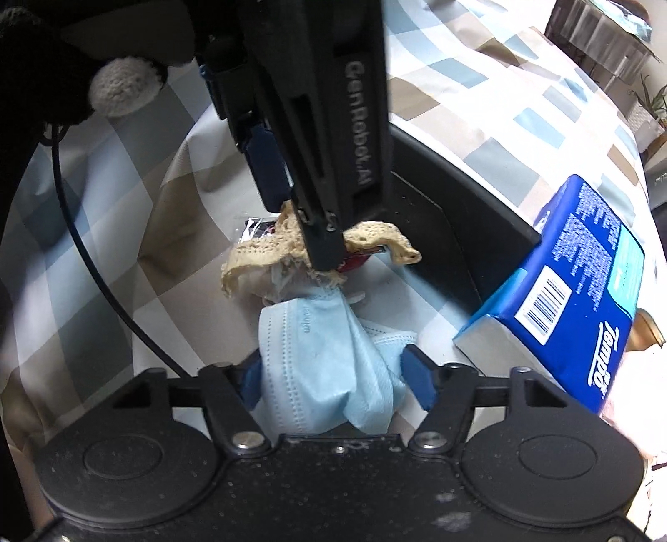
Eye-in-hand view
[request] For my depth test, please say which of the point at <136, 313> and the light blue face mask @ <329, 375> is the farther object.
[reply] The point at <136, 313>.
[request] what depth is the point at <156, 246> at
No need to be exact. Spell it out.
[reply] One hundred seventy-three millimetres.
[request] How far away from the viewer does the point at <361, 237> sit? No need to be exact. Spell it out.
[reply] One hundred forty-nine millimetres.
[request] dist the point at <181, 350> to the light blue face mask @ <329, 375>? No need to be exact. Spell it out.
[reply] One hundred five millimetres.
[request] What is the true 3D distance from the point at <361, 237> to the point at <156, 246>? No need to be exact. Spell it out.
[reply] One hundred twenty-nine millimetres.
[request] depth from camera for the point at <526, 263>
No need to be exact. Spell it out.
[reply] One hundred forty-five millimetres.
[request] Tell me how far it is between the point at <136, 313> and the point at <526, 263>. No need to be exact. Spell it out.
[reply] Two hundred twenty-eight millimetres.
